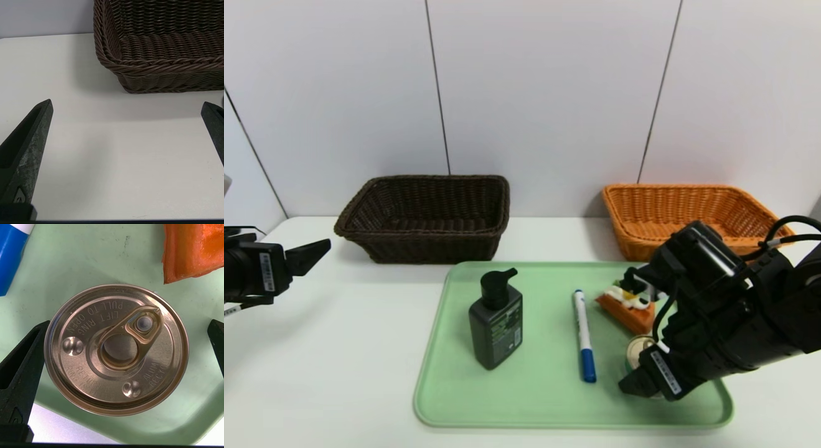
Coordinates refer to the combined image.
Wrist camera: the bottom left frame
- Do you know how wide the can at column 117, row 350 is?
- I'd estimate 6.6cm.
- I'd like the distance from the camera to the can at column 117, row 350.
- I'd say 9.1cm.
